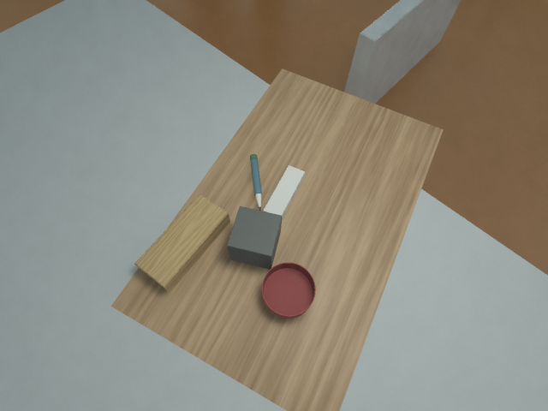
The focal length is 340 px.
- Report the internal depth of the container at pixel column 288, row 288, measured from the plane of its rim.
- 2cm
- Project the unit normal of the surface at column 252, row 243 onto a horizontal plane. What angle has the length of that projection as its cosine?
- 90 deg
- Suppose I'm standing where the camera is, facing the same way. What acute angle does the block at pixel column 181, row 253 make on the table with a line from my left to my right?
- 54 deg
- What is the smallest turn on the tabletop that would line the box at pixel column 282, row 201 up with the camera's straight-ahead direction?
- 24 deg
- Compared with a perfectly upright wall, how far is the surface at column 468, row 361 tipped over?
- 90 deg
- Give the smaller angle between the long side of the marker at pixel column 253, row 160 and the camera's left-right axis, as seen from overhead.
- 83 deg
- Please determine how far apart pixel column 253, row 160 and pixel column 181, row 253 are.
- 18cm
